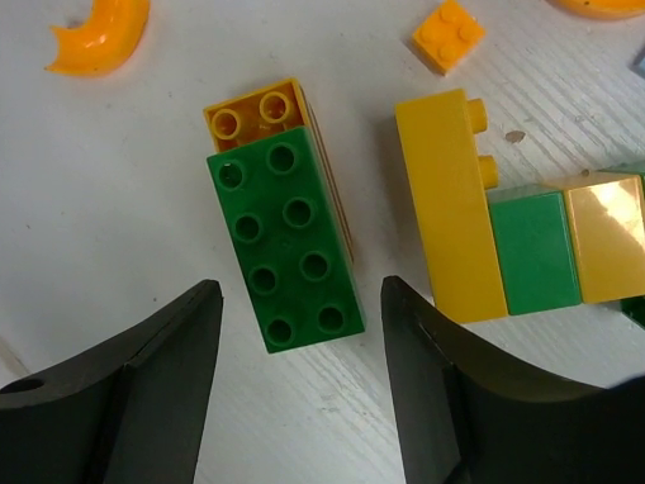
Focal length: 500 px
**Question:** How much more must the gripper move forward for its fingers to be level with the green-on-orange brick located at (284, 240) (metres)? Return JSON.
**Answer:** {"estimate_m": 0.009}

**Question:** left/right distance from the fingertips to the green-on-orange brick located at (284, 240)
(Unit: metres) Return JSON. Positive means right.
**Answer:** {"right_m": -0.004}

